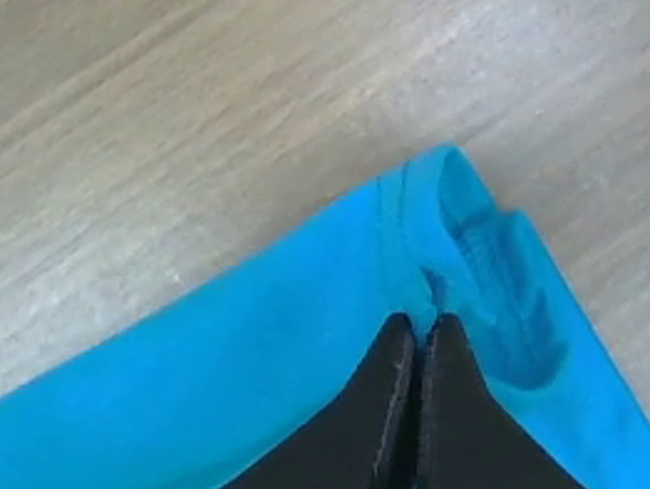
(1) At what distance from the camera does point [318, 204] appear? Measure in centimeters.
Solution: about 23.4 cm
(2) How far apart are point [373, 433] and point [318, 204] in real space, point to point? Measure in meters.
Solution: about 0.139 m
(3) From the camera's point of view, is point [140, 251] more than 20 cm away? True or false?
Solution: true
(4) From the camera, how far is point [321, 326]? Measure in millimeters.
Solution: about 230 mm
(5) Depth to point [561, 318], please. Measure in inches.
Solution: about 8.9 in
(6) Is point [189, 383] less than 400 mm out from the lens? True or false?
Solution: true
